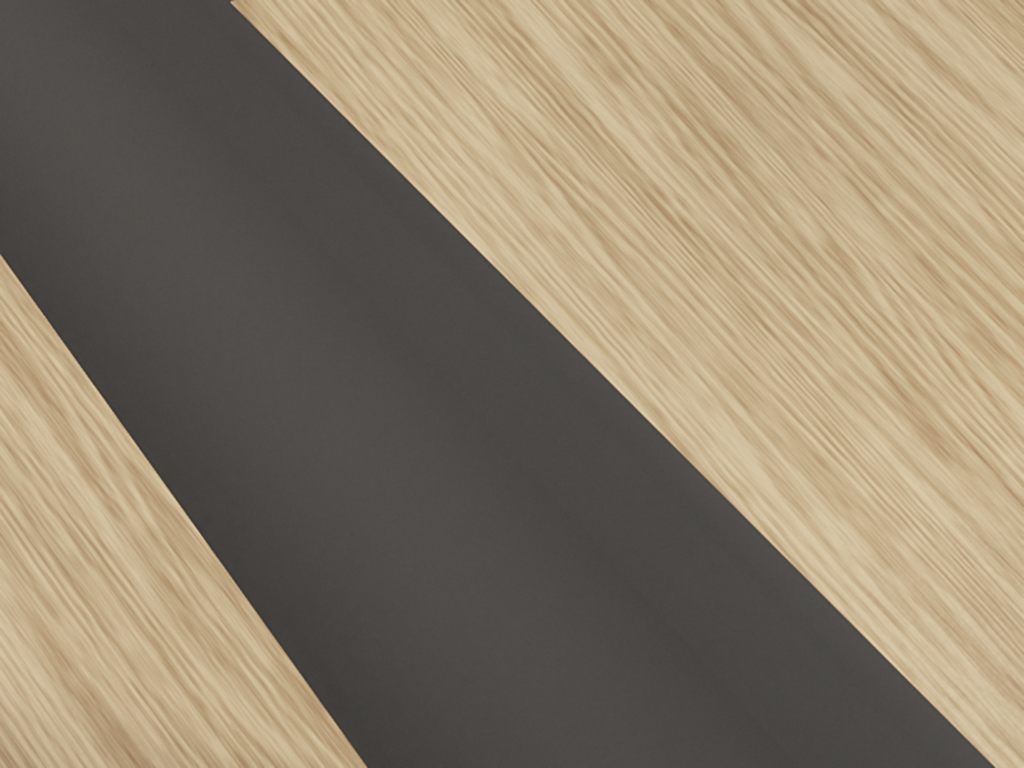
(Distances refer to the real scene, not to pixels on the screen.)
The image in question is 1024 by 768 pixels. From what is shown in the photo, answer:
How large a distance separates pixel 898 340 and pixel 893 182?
5.6 cm

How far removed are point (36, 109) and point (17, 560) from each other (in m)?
0.313

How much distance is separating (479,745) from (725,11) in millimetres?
463

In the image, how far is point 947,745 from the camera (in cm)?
17.4

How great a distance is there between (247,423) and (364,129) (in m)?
0.390

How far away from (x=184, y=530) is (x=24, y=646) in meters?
0.057

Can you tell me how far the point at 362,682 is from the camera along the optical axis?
0.193m

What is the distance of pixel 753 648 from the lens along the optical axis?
0.576ft

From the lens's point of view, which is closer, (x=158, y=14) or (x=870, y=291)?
(x=158, y=14)

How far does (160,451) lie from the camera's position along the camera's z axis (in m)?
0.225

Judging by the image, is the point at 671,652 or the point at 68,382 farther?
the point at 68,382

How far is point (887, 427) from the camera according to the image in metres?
0.552

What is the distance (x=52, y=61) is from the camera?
0.247 metres

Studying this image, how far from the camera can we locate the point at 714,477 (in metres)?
0.546

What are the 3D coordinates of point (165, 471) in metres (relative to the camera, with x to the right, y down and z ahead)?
(-0.044, 0.011, 0.228)

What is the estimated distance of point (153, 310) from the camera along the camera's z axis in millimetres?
222

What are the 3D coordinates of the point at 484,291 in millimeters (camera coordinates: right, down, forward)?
(-3, -11, 217)

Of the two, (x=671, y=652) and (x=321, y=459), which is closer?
(x=671, y=652)

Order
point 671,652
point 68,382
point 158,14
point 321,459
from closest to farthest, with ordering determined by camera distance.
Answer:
point 671,652, point 321,459, point 158,14, point 68,382

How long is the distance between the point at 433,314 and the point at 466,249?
0.80 inches

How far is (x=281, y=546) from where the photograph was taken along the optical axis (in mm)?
203

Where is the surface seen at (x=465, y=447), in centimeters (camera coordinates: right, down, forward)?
(-0.5, 0.7, 19.4)

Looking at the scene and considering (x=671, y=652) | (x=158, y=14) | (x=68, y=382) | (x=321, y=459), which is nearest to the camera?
(x=671, y=652)
